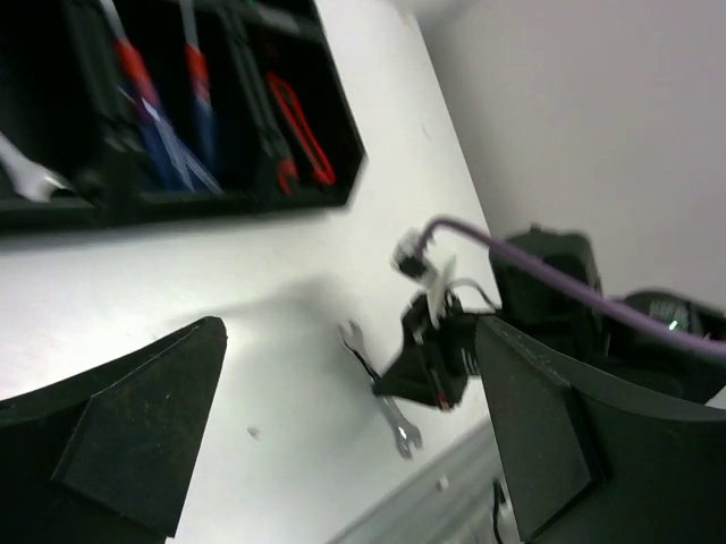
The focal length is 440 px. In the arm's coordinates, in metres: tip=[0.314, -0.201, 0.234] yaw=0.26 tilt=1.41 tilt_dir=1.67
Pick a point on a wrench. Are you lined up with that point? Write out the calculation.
Wrench: at (406, 435)
Where the gripper would land, going straight down: (121, 411)
Error right in the picture ≈ 0.299 m
Error up in the picture ≈ 0.009 m, after correcting for the viewing angle (in raw pixels, the point is below the landing spot)
Picture right, in the arm's axes = (cos(yaw), sin(yaw)) = (cos(0.26), sin(0.26)) = (0.966, 0.257)
Picture up, in the arm's axes = (-sin(yaw), cos(yaw)) = (-0.257, 0.966)
Move = error right * picture right + error up * picture up = 0.299 * (0.966, 0.257) + 0.009 * (-0.257, 0.966) = (0.287, 0.086) m
Goal = tip + move = (0.314, -0.201) + (0.287, 0.086) = (0.601, -0.115) m
Distance to move = sqrt(0.287^2 + 0.086^2) = 0.300 m
Lined up (within 0.02 m)? 0.300 >= 0.02, so no
